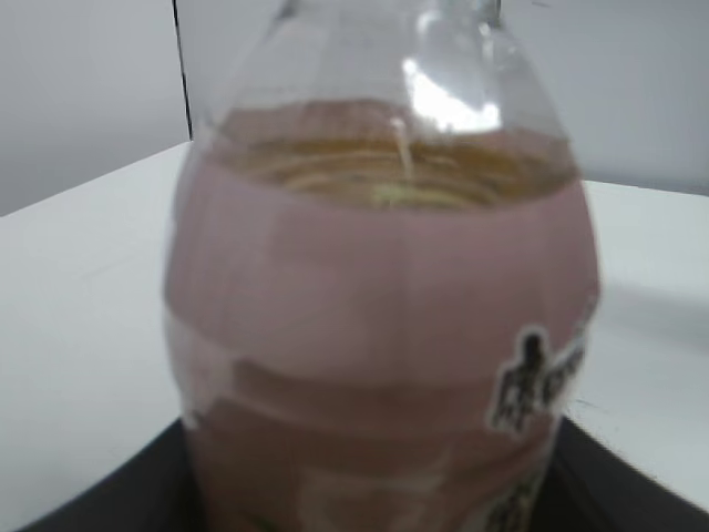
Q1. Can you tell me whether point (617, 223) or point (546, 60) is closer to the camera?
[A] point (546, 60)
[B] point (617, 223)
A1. [B]

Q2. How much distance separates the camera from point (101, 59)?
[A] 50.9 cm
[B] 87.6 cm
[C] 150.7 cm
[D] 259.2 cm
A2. [A]

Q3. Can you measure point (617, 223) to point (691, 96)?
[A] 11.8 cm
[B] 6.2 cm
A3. [A]

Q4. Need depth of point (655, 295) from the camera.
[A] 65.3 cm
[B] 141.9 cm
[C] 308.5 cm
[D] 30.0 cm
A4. [D]

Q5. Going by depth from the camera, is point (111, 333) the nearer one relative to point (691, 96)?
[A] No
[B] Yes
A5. [B]

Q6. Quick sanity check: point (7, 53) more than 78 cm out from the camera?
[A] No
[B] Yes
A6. [A]

